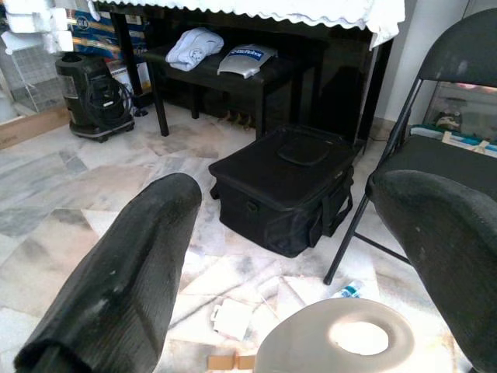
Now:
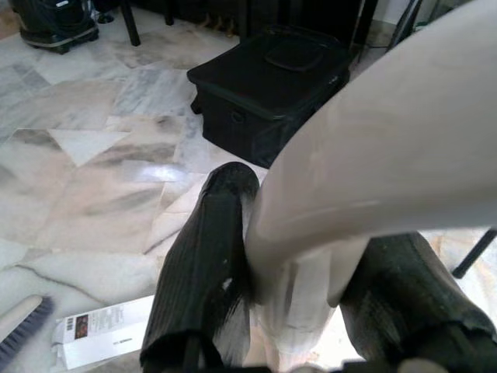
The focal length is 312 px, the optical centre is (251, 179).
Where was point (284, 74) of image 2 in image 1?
[294, 169]
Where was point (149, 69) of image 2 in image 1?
[175, 157]
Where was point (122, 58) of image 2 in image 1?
[152, 147]
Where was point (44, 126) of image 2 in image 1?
[79, 206]
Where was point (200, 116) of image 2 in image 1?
[218, 201]
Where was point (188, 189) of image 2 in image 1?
[203, 271]
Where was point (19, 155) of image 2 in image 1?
[53, 232]
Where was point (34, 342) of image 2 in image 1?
out of view
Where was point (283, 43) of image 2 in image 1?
[293, 141]
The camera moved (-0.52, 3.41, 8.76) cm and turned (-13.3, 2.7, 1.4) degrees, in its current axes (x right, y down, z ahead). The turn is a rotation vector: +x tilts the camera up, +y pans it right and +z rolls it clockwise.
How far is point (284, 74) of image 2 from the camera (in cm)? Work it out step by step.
Same point in image 1: (294, 169)
Lens distortion: small
Without the rotation = (294, 169) rotated by (13.3, -2.7, -1.4) degrees = (279, 94)
Disparity in y = 94 - 74 = 20 px
Pixels from centre = 94 - 179 = -85 px
Depth = (focal length * move down - pixels from centre * move ahead) / disparity = (312 * 3.41 - (-85) * 8.76) / 20 = (1063.92 - (-744.6)) / 20 = 1808.52 / 20 = 90.4 cm
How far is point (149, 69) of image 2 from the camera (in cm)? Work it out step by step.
Same point in image 1: (175, 157)
Lens distortion: small
Without the rotation = (175, 157) rotated by (13.3, -2.7, -1.4) degrees = (154, 83)
Disparity in y = 83 - 69 = 14 px
Pixels from centre = 83 - 179 = -96 px
Depth = (focal length * move down - pixels from centre * move ahead) / disparity = (312 * 3.41 - (-96) * 8.76) / 14 = (1063.92 - (-840.96)) / 14 = 1904.88 / 14 = 136.1 cm
